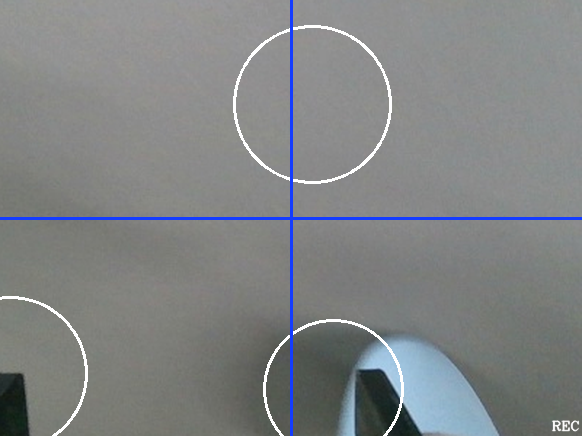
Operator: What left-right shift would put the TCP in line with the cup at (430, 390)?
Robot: right by 107 millimetres
